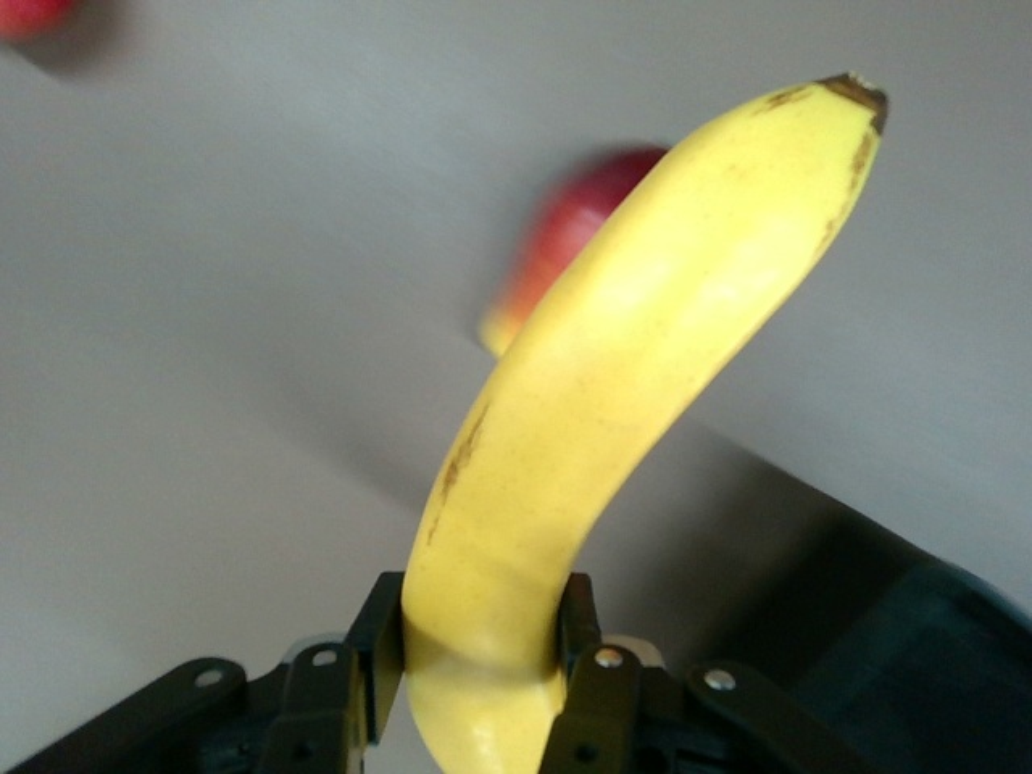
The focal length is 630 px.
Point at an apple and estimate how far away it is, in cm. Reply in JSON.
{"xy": [586, 197], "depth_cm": 26.2}
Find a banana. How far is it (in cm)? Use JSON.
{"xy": [732, 218], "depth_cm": 10.6}
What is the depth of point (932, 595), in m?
0.230
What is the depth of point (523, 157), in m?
0.314
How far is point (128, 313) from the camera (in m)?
0.355
